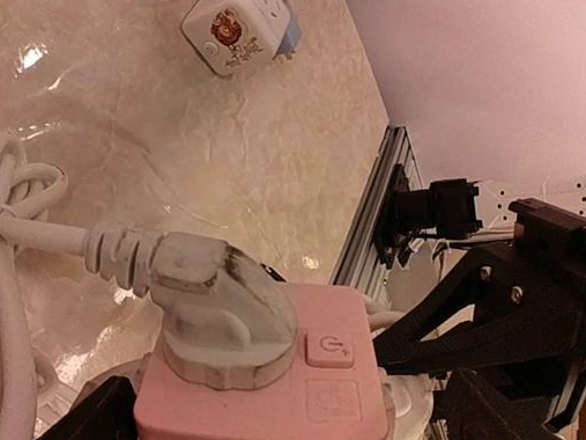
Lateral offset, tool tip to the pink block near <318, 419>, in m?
Right by 0.006 meters.
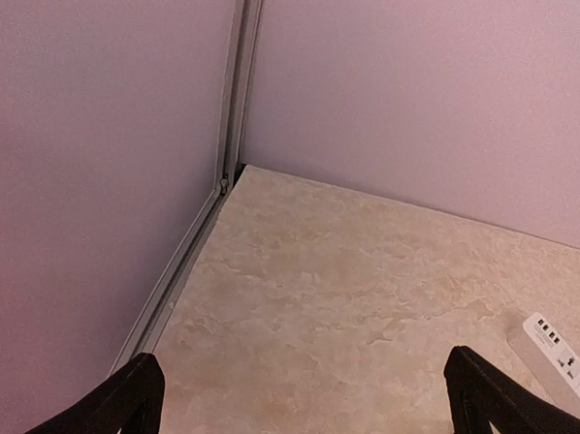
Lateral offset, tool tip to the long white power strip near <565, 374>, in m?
Right by 0.284 meters.
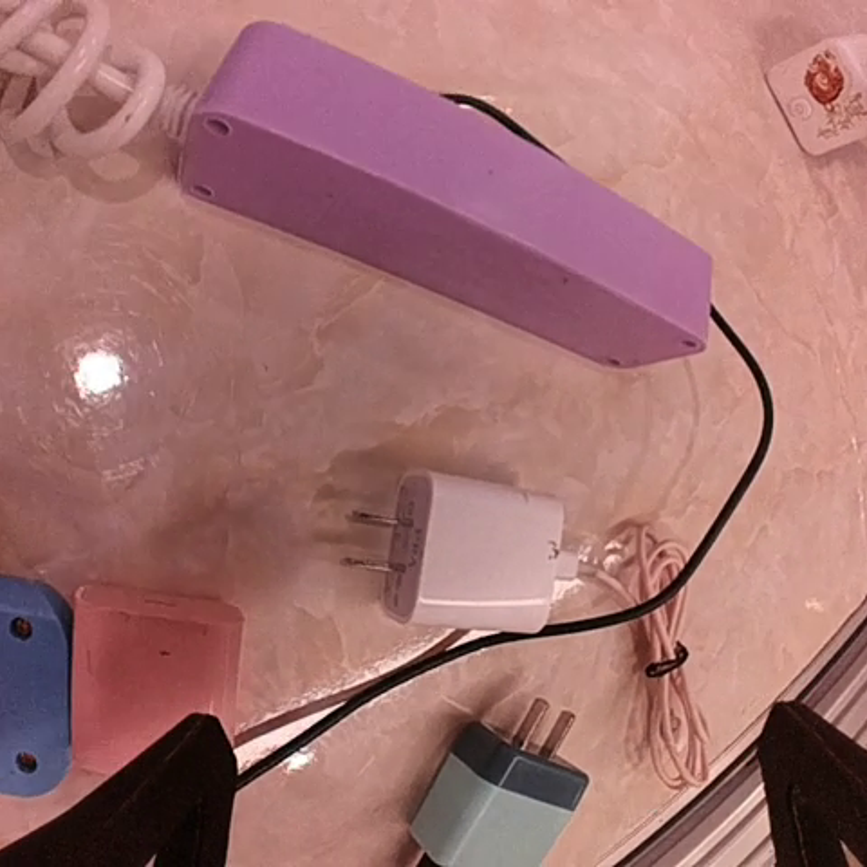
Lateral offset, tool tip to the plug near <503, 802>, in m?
Right by 0.004 meters.
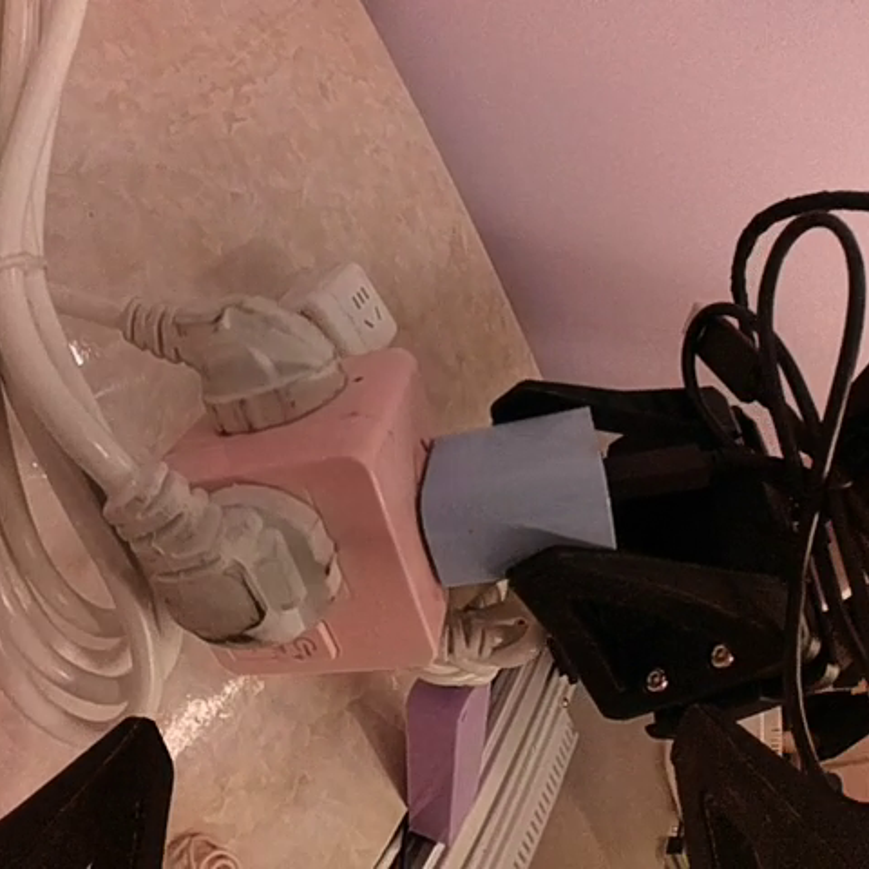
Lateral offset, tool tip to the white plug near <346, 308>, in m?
Left by 0.035 meters.
